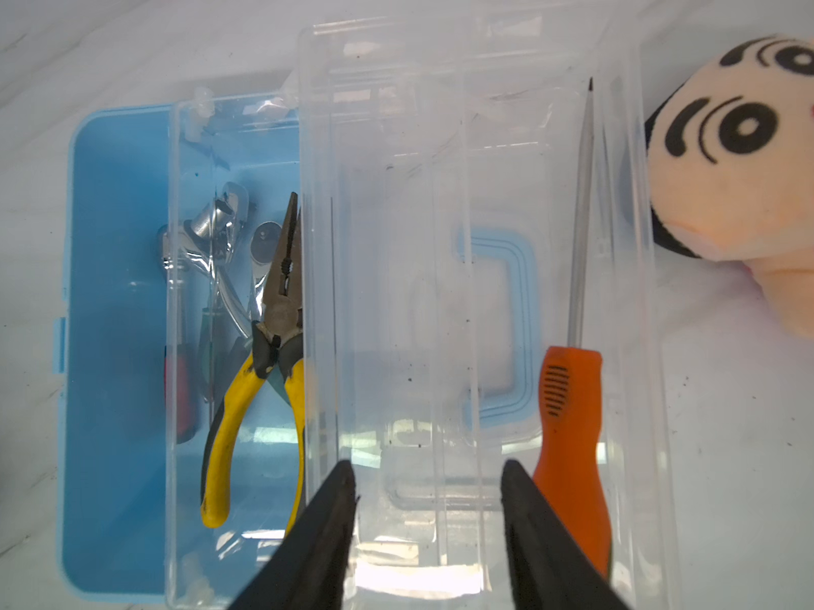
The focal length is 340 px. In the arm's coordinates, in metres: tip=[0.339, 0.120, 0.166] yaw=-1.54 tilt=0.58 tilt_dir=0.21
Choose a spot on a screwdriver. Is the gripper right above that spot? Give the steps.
Screwdriver: pixel (565, 475)
Spot straight below the gripper: (446, 385)
Gap right in the picture ≈ 0.045 m
Gap up in the picture ≈ -0.006 m
Picture right, in the arm's axes = (cos(yaw), sin(yaw)) = (cos(-1.54), sin(-1.54)) = (0.031, -1.000)
Picture up, in the arm's axes = (-sin(yaw), cos(yaw)) = (1.000, 0.031)
Move = gap right × picture right + gap up × picture up = 0.045 × (0.031, -1.000) + (-0.006) × (1.000, 0.031) = (-0.005, -0.045) m
New position = tip + move = (0.339, 0.120) + (-0.005, -0.045) = (0.334, 0.075) m
Length of the move = √((-0.005)² + (-0.045)²) = 0.045 m
Lined up (within 0.02 m)? 0.045 ≥ 0.02, so no
